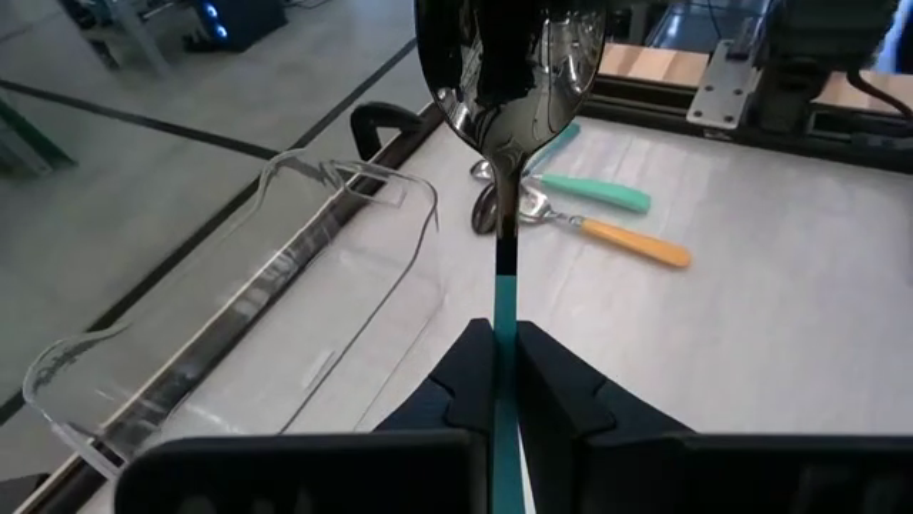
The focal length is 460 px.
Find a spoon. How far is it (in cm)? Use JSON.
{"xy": [508, 50], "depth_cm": 9.0}
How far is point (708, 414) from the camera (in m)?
0.32
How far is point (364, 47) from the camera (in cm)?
254.3
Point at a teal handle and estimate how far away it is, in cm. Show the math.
Location: (614, 193)
Opposite edges: (542, 174), (649, 204)
Size in the image = sqrt((649 - 542)**2 + (204 - 174)**2) = 111 px
Actual size ~ 11.4 cm
Depth = focal length * actual size / size in the image = 460 * 11.4 / 111 = 47.2 cm
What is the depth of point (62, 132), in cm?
242.2
